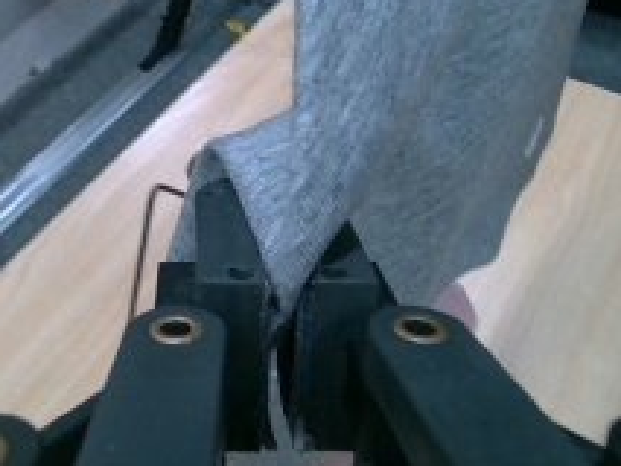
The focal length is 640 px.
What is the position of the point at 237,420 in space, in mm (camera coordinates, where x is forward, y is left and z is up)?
(81, 10, -24)

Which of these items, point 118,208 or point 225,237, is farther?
point 118,208

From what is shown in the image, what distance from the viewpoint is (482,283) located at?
483 millimetres

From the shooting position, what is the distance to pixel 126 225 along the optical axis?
0.516 meters

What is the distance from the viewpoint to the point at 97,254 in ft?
1.645

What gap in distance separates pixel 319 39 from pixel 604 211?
48.4 centimetres

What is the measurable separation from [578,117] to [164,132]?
355 millimetres

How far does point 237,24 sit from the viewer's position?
1567mm

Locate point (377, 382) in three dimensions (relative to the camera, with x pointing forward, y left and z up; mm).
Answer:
(72, -7, -16)

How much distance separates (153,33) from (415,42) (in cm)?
159.3

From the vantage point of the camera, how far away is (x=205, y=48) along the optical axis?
152.5cm

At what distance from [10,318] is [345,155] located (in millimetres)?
458

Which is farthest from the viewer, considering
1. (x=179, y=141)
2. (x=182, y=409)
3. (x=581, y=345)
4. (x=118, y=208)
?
(x=179, y=141)

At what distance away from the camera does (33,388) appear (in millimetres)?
441

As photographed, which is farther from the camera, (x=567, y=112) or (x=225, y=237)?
(x=567, y=112)

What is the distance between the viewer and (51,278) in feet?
1.609

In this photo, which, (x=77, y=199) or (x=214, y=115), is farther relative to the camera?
(x=214, y=115)

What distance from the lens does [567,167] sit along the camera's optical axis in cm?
54.0

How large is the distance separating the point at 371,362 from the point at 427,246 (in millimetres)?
113

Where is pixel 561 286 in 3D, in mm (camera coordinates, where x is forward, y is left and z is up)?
(478, -170, -36)

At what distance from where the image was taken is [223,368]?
0.067 meters

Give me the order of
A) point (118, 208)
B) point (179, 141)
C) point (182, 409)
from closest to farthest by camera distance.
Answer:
point (182, 409), point (118, 208), point (179, 141)

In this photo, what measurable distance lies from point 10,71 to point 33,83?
8.8 centimetres
